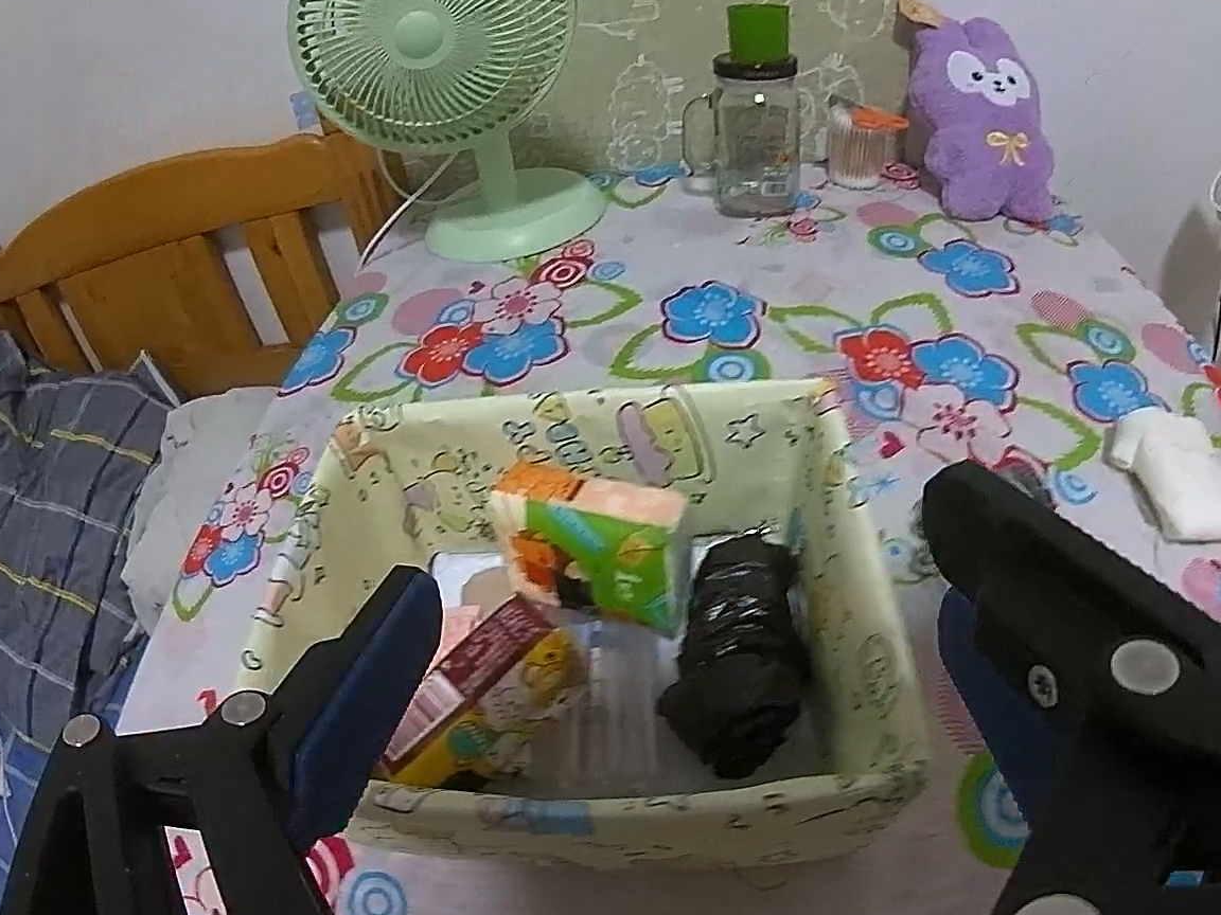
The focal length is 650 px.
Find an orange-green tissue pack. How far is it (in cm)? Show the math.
Location: (595, 541)
Edges: (494, 523), (687, 567)
Size in pixels = √((687 - 494)² + (567 - 523)²) = 198 px
True size ≈ 7.2 cm
Depth = focal length · true size / size in pixels = 650 · 7.2 / 198 = 23.6 cm
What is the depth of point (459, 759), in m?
0.168
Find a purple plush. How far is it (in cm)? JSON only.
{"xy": [985, 118], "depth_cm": 51.2}
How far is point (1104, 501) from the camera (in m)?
0.296
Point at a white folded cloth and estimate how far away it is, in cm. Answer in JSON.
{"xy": [1180, 479], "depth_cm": 27.1}
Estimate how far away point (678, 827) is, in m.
0.128
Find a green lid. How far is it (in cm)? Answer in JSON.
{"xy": [758, 34], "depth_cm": 46.5}
